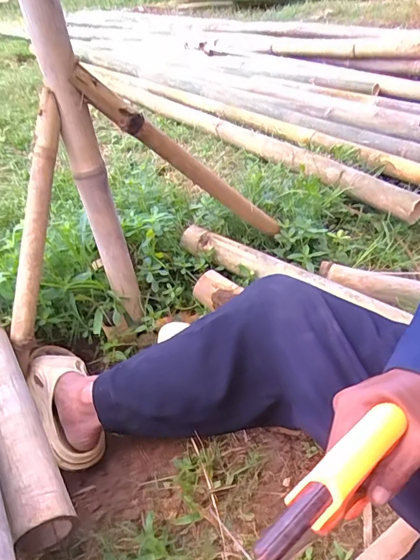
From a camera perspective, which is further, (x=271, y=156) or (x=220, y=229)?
(x=271, y=156)

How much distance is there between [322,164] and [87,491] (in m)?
0.978

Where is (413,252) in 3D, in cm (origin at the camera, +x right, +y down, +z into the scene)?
(53.2, -7.1, 107.6)

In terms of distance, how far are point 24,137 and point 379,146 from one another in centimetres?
130.4

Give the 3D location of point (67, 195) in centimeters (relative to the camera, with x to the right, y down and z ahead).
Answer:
(-41.1, -24.4, 118.7)

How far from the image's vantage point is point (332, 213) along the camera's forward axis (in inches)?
43.66

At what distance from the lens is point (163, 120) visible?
5.162 feet

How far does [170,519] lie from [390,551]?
0.312 metres

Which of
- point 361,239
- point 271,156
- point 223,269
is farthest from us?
point 271,156

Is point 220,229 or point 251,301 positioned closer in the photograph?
point 251,301

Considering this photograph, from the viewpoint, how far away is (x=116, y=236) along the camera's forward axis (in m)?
0.803

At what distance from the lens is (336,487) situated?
0.292 m

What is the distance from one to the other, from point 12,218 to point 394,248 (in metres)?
1.007

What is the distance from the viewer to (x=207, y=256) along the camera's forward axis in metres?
0.958

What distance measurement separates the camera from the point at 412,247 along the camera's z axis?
1078mm

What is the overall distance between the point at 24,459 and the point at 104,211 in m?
0.429

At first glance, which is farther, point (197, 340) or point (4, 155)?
point (4, 155)

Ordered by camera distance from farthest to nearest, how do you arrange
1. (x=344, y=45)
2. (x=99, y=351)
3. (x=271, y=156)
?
(x=344, y=45)
(x=271, y=156)
(x=99, y=351)

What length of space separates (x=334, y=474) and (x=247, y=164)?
3.628 ft

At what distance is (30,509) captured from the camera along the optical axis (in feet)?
1.547

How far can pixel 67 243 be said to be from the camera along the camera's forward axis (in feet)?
3.004

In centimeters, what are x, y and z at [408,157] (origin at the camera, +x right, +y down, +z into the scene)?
(57.4, -35.4, 118.7)

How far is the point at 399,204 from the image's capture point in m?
1.024
